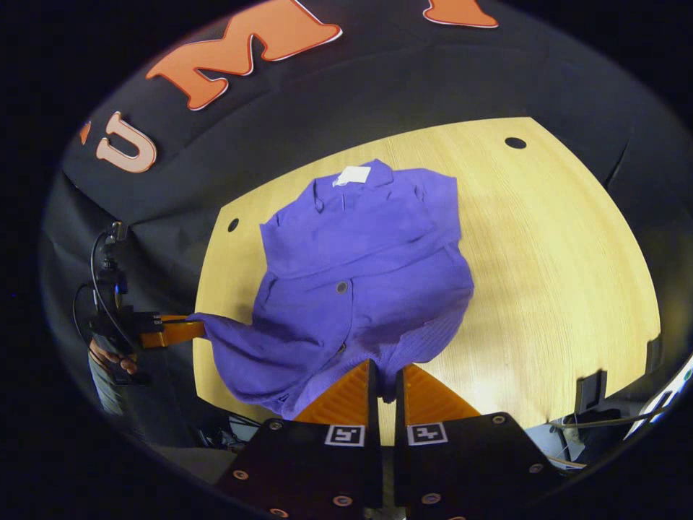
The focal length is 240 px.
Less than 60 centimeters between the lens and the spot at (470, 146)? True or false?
true
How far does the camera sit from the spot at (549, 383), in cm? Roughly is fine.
18 centimeters
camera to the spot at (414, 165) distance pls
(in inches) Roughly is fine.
18 inches
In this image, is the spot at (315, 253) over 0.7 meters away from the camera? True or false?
false
